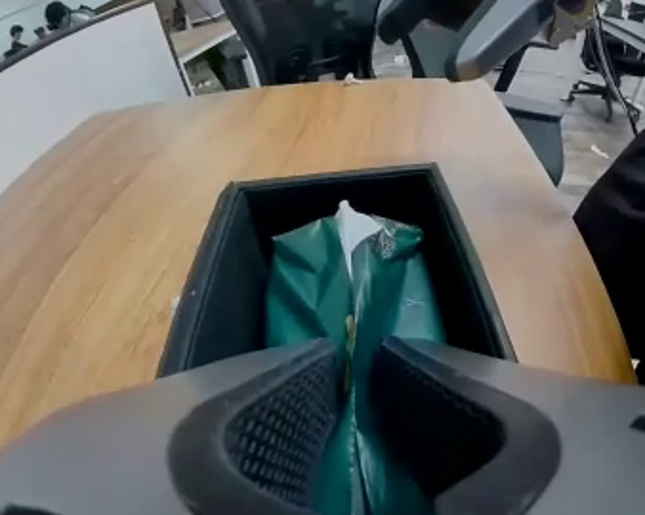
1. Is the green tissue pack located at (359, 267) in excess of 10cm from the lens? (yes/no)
Yes
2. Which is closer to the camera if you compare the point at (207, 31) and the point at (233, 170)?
The point at (233, 170) is nearer the lens.
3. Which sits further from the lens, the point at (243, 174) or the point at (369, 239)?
The point at (243, 174), I'd say.
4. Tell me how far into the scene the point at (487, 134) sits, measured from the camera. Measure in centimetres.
I'd say 30.9cm.
